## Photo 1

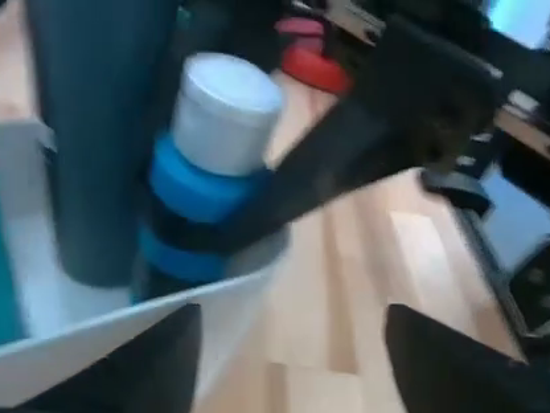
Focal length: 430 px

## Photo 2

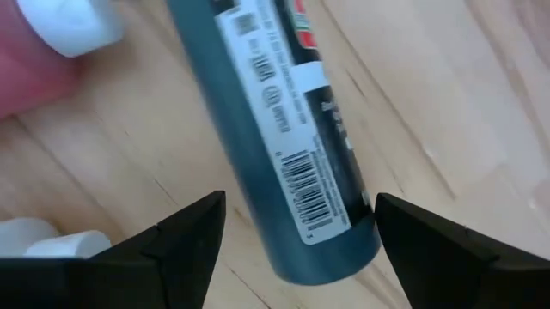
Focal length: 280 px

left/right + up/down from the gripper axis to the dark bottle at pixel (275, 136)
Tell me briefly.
1.0 cm to the left and 3.0 cm up, roughly.

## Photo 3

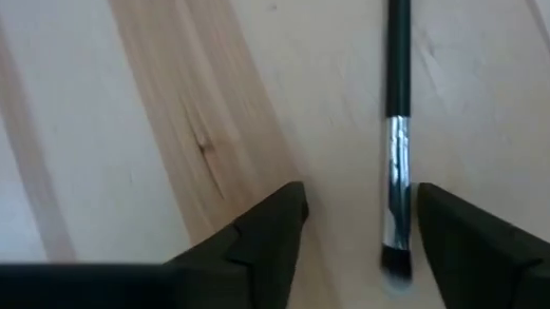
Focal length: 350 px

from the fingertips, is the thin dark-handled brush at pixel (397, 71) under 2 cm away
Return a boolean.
false

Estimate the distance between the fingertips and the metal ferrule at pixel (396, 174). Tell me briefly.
The gap is 1.9 cm.

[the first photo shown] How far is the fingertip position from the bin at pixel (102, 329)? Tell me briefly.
Approximately 4.8 cm.

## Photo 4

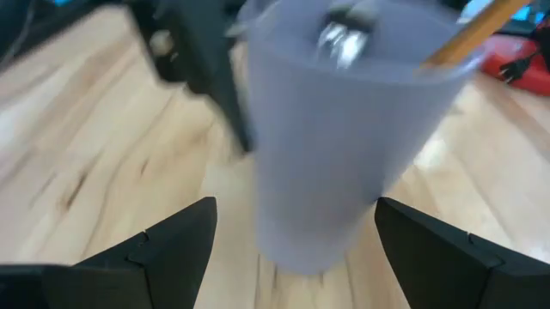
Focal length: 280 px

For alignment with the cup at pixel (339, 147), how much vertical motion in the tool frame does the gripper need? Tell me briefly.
That's 2.8 cm up, gripper frame.

